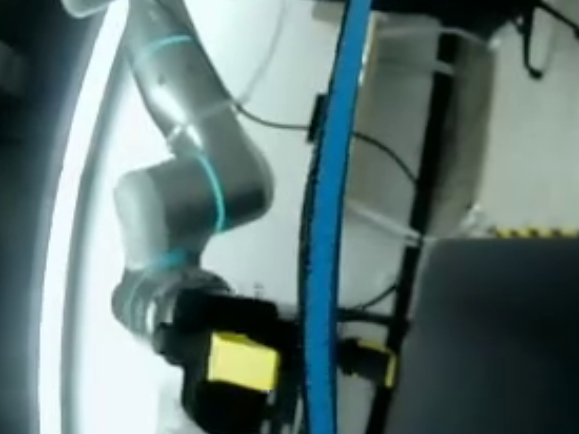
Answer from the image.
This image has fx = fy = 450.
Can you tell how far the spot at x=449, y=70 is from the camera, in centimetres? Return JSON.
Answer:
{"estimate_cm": 315.6}
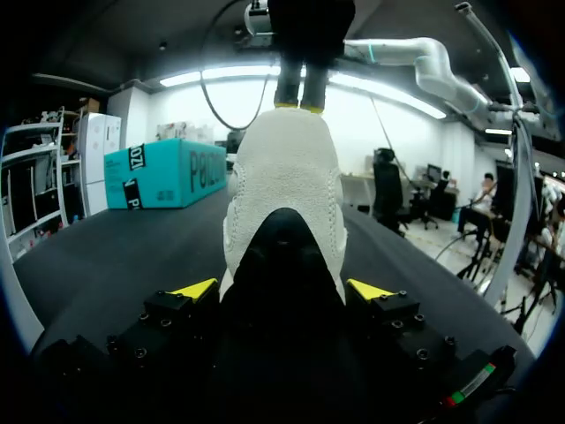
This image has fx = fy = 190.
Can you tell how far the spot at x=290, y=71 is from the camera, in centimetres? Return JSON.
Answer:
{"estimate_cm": 13.1}
